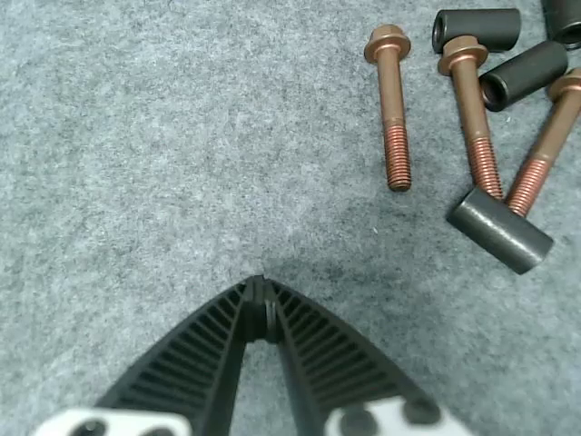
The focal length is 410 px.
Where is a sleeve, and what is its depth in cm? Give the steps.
Pixel: (500, 229)
Endpoints: (485, 249), (513, 212)
Apparent span = √((513 − 485)² + (249 − 212)²) = 46 px
Physical span ≈ 1.7 cm
Depth = focal length × physical span / apparent span = 410 × 1.7 / 46 = 15.2 cm
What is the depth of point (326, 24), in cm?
20.5
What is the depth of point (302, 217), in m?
0.171
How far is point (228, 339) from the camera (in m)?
0.100
